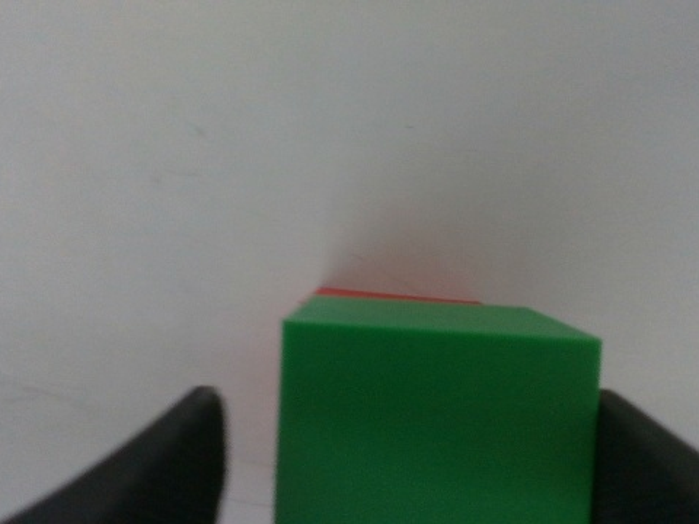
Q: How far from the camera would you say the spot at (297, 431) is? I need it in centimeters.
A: About 11.6 cm
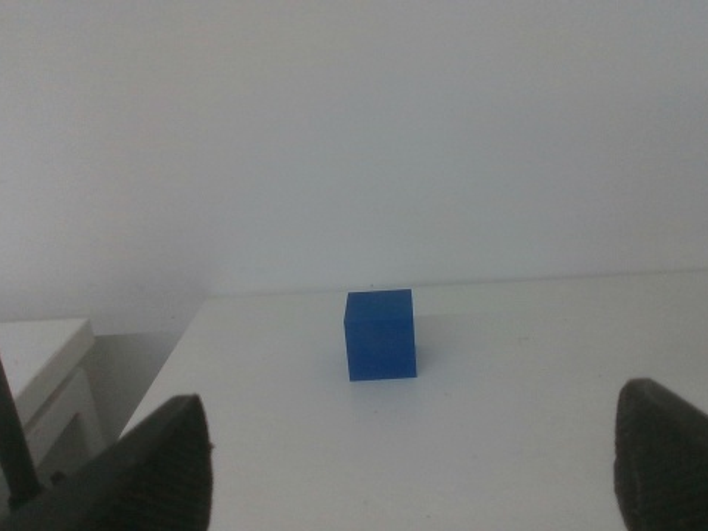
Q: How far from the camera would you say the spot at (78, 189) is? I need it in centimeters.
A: About 64.5 cm
